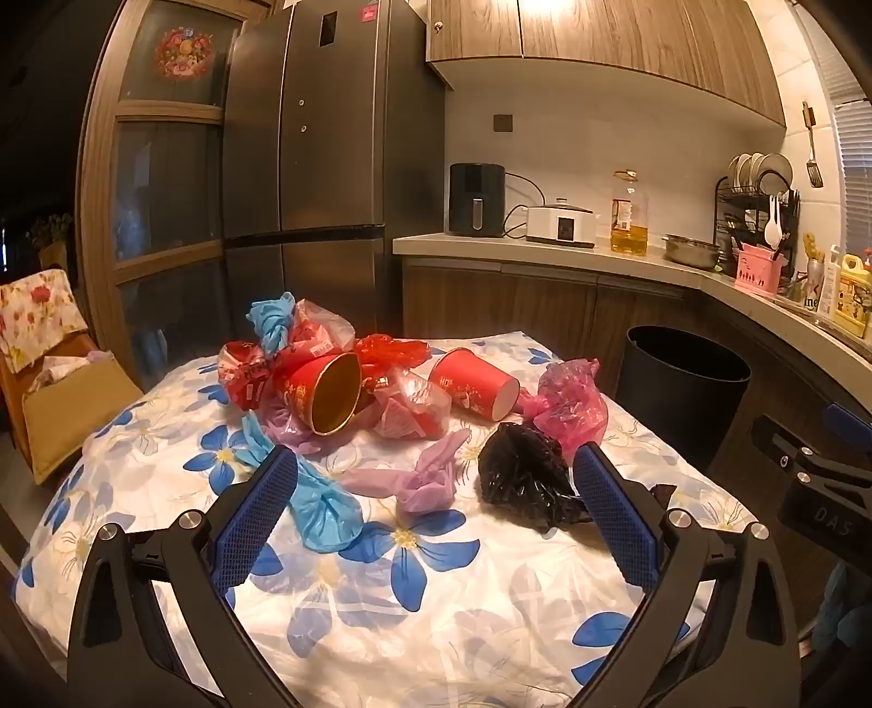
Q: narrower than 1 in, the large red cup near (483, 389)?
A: No.
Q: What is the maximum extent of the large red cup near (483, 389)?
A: 3.9 in.
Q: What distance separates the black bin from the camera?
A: 13.4 in.
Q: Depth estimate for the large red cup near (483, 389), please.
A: 13.8 in.
